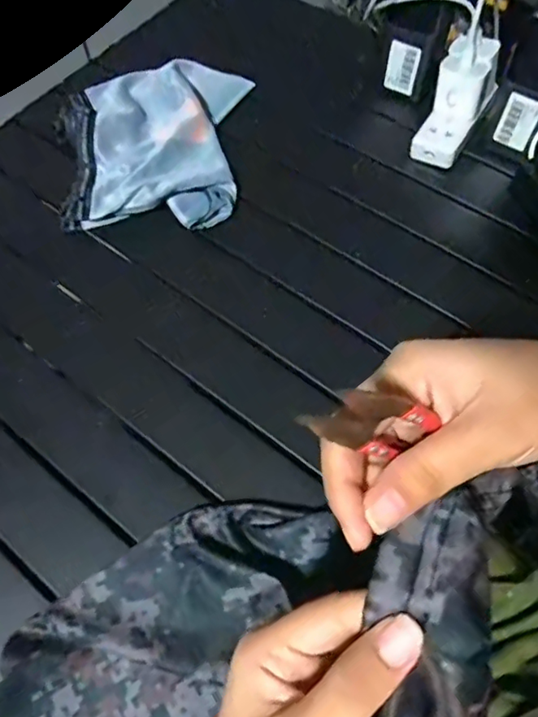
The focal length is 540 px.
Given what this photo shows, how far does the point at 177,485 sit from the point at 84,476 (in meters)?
0.07

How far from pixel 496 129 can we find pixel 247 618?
0.47m

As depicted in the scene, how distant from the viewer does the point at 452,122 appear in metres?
0.51

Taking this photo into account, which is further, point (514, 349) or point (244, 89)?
point (244, 89)

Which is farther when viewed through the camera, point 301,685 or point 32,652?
point 32,652

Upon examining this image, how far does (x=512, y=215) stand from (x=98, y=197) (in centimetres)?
38.3

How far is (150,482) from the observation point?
1.289ft

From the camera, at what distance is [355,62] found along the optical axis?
1.942 ft

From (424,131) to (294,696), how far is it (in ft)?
1.62

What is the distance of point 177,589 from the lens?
0.36 m

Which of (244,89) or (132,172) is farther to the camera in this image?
(244,89)

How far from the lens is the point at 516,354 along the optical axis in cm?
20.6

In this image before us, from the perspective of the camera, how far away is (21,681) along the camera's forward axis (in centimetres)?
32.7

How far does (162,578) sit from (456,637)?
236 mm

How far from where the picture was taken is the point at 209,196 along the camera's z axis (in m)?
0.50

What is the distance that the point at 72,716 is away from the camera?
327 millimetres

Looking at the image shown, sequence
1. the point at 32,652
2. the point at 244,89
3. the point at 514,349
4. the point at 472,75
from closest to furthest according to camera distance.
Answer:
the point at 514,349
the point at 32,652
the point at 472,75
the point at 244,89

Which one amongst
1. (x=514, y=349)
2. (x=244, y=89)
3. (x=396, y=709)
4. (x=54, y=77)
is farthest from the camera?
(x=54, y=77)

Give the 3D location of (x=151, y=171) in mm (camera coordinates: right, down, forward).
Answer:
(-112, -178, 512)

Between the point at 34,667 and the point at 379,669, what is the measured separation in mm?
260

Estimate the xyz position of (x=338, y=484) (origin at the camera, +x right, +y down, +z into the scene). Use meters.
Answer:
(0.025, 0.045, 0.190)

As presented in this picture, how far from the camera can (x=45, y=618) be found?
1.132 feet

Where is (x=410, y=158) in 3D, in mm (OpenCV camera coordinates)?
(139, -196, 524)
